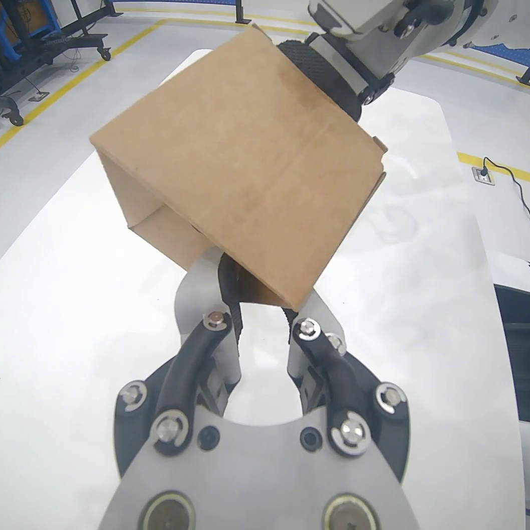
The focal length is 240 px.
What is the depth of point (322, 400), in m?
0.075
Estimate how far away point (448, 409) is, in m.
0.219
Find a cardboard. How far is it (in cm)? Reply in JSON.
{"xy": [275, 170], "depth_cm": 9.9}
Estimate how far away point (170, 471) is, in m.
0.053
